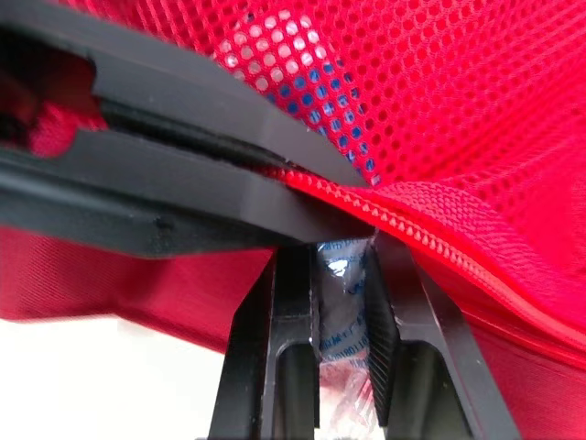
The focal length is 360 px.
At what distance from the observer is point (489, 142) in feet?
0.38

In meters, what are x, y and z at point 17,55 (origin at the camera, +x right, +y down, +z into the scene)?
(-0.047, -0.028, 0.060)

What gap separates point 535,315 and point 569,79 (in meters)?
0.09

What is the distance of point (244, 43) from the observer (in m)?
0.11

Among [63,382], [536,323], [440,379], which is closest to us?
[440,379]

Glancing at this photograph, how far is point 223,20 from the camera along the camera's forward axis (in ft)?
0.35

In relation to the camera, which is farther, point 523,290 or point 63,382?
point 63,382

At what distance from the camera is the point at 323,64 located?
0.357 ft

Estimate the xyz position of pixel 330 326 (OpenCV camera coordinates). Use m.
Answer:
(0.008, 0.023, 0.077)

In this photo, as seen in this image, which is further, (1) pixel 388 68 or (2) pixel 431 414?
(1) pixel 388 68

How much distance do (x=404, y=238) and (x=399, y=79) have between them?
67 millimetres

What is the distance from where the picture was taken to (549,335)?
0.266 ft

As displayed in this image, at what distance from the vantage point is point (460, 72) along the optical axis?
11.5 cm

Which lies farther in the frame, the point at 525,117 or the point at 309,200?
the point at 525,117

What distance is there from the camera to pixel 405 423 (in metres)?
0.07

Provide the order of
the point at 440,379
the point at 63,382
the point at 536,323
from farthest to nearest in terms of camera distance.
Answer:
the point at 63,382 → the point at 536,323 → the point at 440,379

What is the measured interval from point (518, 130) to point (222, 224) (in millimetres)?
111

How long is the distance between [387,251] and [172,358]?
0.253 ft

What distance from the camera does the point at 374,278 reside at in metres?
0.07

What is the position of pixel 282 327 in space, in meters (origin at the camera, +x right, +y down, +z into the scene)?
(-0.002, 0.018, 0.061)

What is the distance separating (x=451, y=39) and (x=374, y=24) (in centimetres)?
2.7

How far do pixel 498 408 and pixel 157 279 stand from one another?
0.326 feet

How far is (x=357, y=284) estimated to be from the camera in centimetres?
8.0
